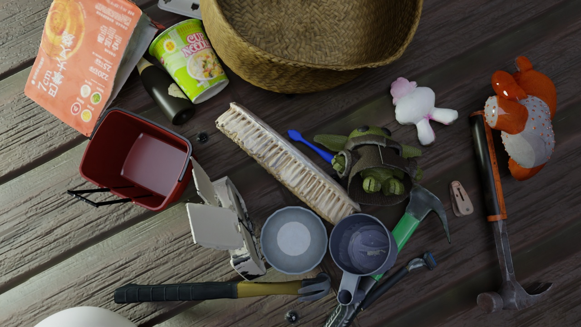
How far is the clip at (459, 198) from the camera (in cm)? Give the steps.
Opposite edges: (455, 180), (464, 215)
Actual size ≈ 5.9 cm
Size in the image = √((464 − 455)² + (215 − 180)²) = 36 px
Focal length ≈ 420 px
Distance = focal length × actual size / size in the image = 420 × 5.9 / 36 = 68.8 cm
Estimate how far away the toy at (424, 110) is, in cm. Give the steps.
Opposite edges: (398, 77), (448, 124)
Actual size ≈ 11.4 cm
Size in the image = √((448 − 398)² + (124 − 77)²) = 69 px
Distance = focal length × actual size / size in the image = 420 × 11.4 / 69 = 69.4 cm
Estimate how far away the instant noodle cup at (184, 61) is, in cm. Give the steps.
Opposite edges: (170, 27), (206, 100)
Actual size ≈ 13.3 cm
Size in the image = √((206 − 170)² + (100 − 27)²) = 81 px
Distance = focal length × actual size / size in the image = 420 × 13.3 / 81 = 69.0 cm
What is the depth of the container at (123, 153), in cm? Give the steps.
Opposite edges: (86, 147), (184, 189)
Actual size ≈ 15.6 cm
Size in the image = √((184 − 86)² + (189 − 147)²) = 107 px
Distance = focal length × actual size / size in the image = 420 × 15.6 / 107 = 61.2 cm
